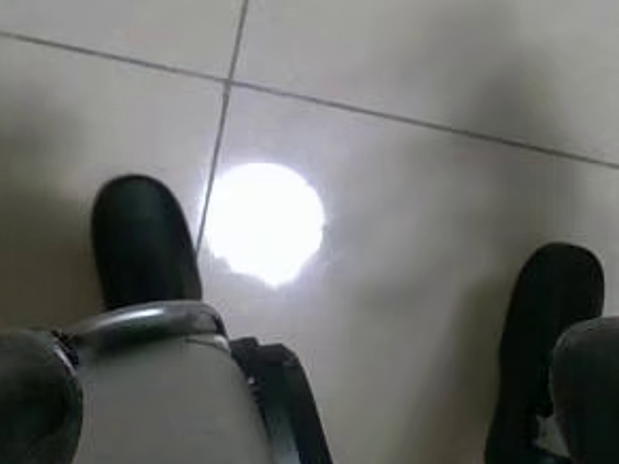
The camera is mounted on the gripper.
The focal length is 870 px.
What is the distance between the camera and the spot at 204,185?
about 60.4 centimeters

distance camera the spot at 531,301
about 62.6 centimeters

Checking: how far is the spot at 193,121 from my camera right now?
about 59.8 centimeters

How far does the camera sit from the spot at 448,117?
about 62.7 centimeters

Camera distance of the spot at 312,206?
about 61.8 centimeters

